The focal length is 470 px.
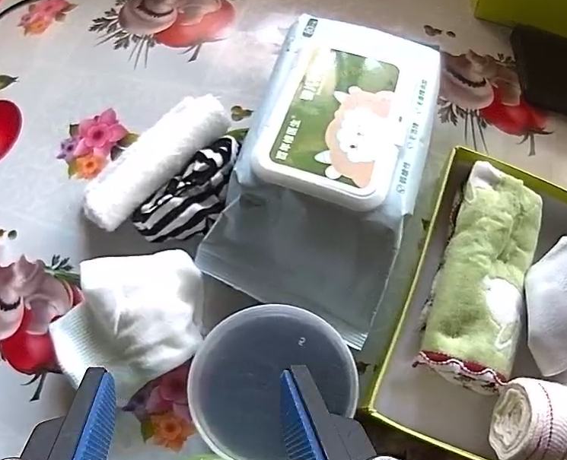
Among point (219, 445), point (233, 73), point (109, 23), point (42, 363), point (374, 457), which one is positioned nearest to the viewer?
point (374, 457)

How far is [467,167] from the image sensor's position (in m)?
0.259

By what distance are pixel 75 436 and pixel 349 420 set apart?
0.061 m

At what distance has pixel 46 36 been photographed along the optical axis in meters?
0.349

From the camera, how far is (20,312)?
0.259 m

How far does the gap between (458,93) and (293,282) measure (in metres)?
0.190

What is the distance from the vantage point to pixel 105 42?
0.339 m

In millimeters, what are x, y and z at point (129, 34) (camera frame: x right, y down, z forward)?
(-118, -161, 340)

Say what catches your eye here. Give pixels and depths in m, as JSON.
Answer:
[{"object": "wipes pack", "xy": [342, 128], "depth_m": 0.218}, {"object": "cloth roll", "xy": [555, 421], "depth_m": 0.179}, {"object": "yellow-green tray", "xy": [473, 417], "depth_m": 0.226}, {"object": "rolled white towel", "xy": [155, 172], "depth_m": 0.258}, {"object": "green towel", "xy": [487, 274], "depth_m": 0.218}, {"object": "striped black-and-white sock", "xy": [186, 198], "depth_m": 0.248}]

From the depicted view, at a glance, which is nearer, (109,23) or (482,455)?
(482,455)

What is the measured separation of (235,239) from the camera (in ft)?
0.759

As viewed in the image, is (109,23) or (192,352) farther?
(109,23)

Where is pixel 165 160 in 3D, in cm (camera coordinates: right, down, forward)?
(-6.7, -4.0, 26.0)

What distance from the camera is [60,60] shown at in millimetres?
335

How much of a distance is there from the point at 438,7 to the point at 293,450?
0.361 metres

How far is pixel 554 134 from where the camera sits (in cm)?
29.5

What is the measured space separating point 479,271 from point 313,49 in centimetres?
14.3

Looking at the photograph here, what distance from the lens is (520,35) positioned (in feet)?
1.052
